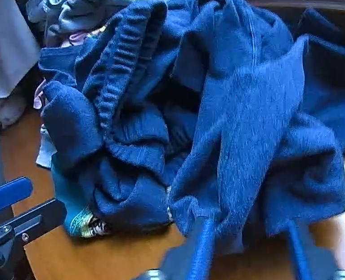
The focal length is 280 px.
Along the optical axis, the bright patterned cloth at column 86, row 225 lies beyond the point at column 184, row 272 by 7.8 inches.
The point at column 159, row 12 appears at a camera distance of 8.6 inches.
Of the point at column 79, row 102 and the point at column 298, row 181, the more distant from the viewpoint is the point at column 79, row 102.
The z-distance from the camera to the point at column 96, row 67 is 9.4 inches.
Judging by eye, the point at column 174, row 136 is 10.2 inches from the camera.
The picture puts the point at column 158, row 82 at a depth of 9.8 inches.
